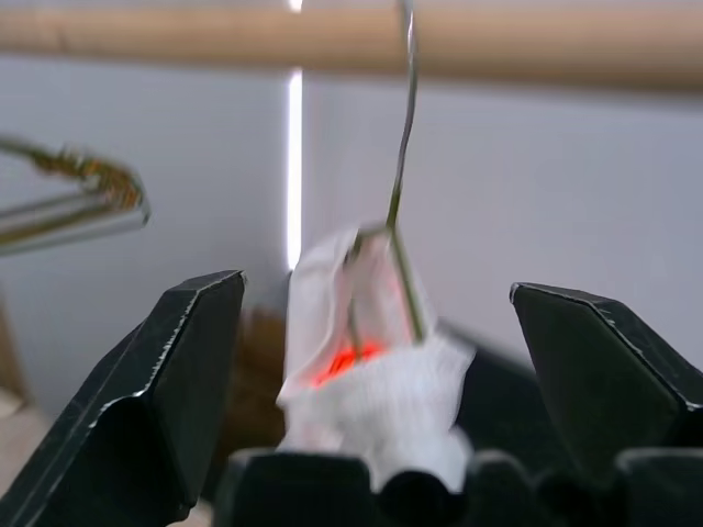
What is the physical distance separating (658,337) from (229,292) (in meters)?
0.079

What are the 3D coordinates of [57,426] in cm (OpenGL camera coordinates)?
(-3.8, -2.2, -5.7)

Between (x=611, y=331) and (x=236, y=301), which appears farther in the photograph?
(x=236, y=301)

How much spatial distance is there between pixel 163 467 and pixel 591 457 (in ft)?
0.229

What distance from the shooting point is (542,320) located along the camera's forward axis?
3.66 inches

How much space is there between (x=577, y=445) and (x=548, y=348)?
19mm

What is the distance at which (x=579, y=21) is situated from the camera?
0.392ft

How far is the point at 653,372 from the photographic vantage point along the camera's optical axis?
0.205 ft

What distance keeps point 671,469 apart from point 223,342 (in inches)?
2.84

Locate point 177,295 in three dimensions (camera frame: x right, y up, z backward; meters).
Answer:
(-0.030, -0.006, -0.077)

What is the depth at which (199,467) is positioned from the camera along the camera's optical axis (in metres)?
0.072

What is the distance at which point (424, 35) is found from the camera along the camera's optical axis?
0.141m

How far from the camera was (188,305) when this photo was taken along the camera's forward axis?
74 millimetres

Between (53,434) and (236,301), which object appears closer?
(53,434)

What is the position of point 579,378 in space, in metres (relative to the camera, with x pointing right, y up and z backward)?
(0.042, -0.021, -0.078)

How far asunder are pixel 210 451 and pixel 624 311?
0.250 feet

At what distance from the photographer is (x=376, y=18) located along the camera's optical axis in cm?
14.7

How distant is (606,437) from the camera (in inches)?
2.77

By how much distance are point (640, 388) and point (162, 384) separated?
7.0 cm

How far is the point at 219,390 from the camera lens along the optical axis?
0.082m
